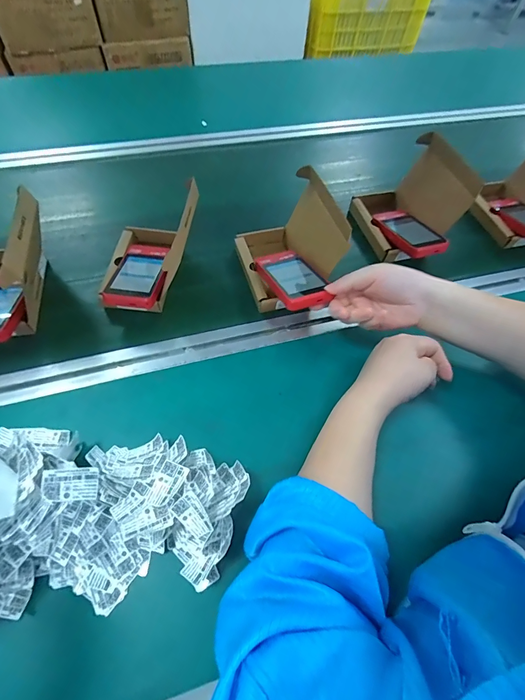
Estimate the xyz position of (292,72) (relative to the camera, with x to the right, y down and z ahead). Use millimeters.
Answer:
(84, -789, 1017)

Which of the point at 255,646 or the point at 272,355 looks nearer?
the point at 255,646

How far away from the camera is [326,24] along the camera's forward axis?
1905 mm

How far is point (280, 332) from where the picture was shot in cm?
47.9

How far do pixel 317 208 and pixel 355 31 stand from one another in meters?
1.47

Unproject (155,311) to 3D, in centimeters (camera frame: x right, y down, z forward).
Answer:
(-14.5, -5.2, 48.1)

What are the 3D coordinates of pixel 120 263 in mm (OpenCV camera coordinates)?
(-198, -120, 499)

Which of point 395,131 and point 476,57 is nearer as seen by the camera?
point 395,131

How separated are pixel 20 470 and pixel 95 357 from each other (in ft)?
0.62

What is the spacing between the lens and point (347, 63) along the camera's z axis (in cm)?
103.6

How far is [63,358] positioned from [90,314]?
0.246 ft

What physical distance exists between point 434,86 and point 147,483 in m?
1.40

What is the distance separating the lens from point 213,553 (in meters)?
0.32

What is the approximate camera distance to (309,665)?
0.651 feet

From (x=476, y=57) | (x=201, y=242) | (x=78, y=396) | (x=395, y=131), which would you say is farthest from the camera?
(x=476, y=57)

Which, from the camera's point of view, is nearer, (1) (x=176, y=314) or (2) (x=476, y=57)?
(1) (x=176, y=314)

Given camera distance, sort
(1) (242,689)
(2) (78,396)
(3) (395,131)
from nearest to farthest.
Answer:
(1) (242,689) → (2) (78,396) → (3) (395,131)

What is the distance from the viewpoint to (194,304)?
1.630 ft

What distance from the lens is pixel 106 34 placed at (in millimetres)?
1830

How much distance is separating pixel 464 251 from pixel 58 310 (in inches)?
24.36

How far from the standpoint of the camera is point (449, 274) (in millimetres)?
560

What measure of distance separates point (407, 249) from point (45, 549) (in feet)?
1.81

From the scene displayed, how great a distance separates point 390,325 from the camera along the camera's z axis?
413mm
